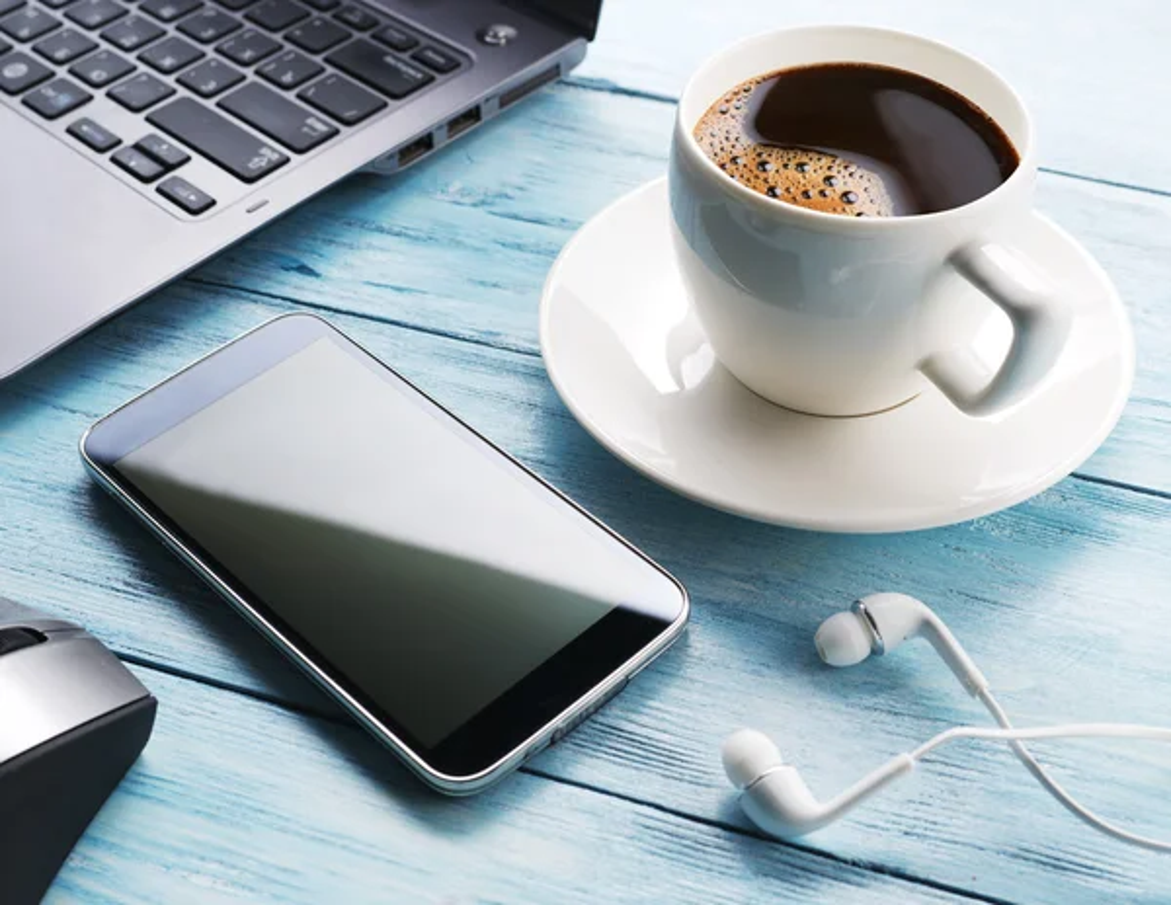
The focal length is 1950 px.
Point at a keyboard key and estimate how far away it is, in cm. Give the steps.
Location: (217, 139)
Edge pixels: (157, 110), (276, 168)
Size in the image = sqrt((276 - 157)^2 + (168 - 110)^2) = 132 px
Physical size ≈ 3.7 cm
Distance from the camera = focal length * physical size / size in the image = 1950 * 3.7 / 132 = 54.7 cm
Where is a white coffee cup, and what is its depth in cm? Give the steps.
Location: (865, 268)
Edge pixels: (678, 123), (1041, 385)
Size in the image = sqrt((1041 - 678)^2 + (385 - 123)^2) = 448 px
Physical size ≈ 10.4 cm
Distance from the camera = focal length * physical size / size in the image = 1950 * 10.4 / 448 = 45.3 cm
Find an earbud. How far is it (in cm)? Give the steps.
Location: (787, 786)
Edge pixels: (728, 777), (908, 771)
Size in the image = sqrt((908 - 728)^2 + (777 - 771)^2) = 180 px
Physical size ≈ 3.8 cm
Distance from the camera = focal length * physical size / size in the image = 1950 * 3.8 / 180 = 41.2 cm
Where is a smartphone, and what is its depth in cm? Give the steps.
Location: (387, 549)
Edge pixels: (141, 396), (609, 695)
Size in the image = sqrt((609 - 141)^2 + (695 - 396)^2) = 555 px
Physical size ≈ 13.0 cm
Distance from the camera = focal length * physical size / size in the image = 1950 * 13.0 / 555 = 45.7 cm
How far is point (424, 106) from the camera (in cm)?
56.9
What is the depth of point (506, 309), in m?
0.54
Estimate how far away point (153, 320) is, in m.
0.53
